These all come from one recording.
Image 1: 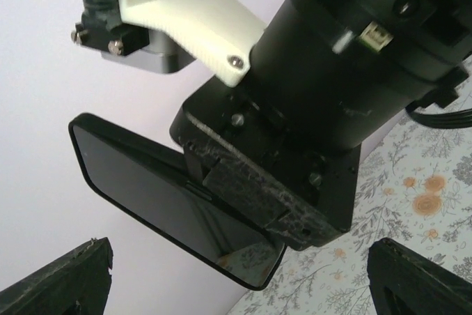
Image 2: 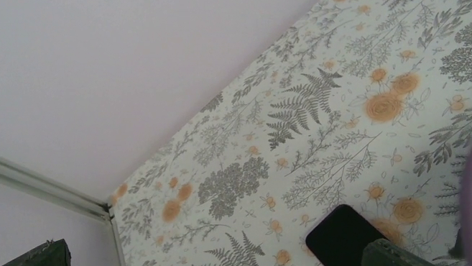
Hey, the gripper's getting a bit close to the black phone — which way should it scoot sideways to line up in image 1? Left
